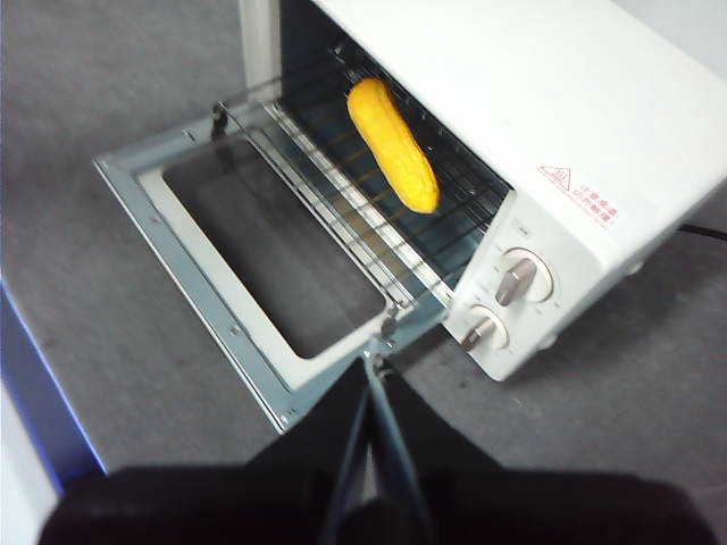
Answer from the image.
<question>Length of the straight line joining the point at 693,340 and the point at 618,57? In cm, please. Reply in plain English.</question>
<answer>approx 28.7cm</answer>
<question>Can you measure the point at 282,114 to the point at 417,409? In cm, please. Reply in plain English.</question>
<answer>Around 43.8cm, point to point.</answer>
<question>At what distance from the camera does the point at 508,454 appear? In cm, please. Reply in plain English.</question>
<answer>Somewhere near 40.9cm.</answer>
<question>In terms of depth, which comes first from the camera: the point at 202,383 or the point at 417,409? Reply in plain English.</question>
<answer>That's the point at 417,409.</answer>
<question>Which one is deeper in the image, the point at 119,332 or the point at 693,340? Reply in plain English.</question>
<answer>That's the point at 693,340.</answer>
<question>How distant is the point at 119,332 from the point at 202,383? In cm, please. Reply in plain English.</question>
<answer>Looks like 8.2cm.</answer>
<question>which one is more distant the point at 282,114 or the point at 618,57
Reply in plain English.</question>
<answer>The point at 282,114 lies farther out.</answer>
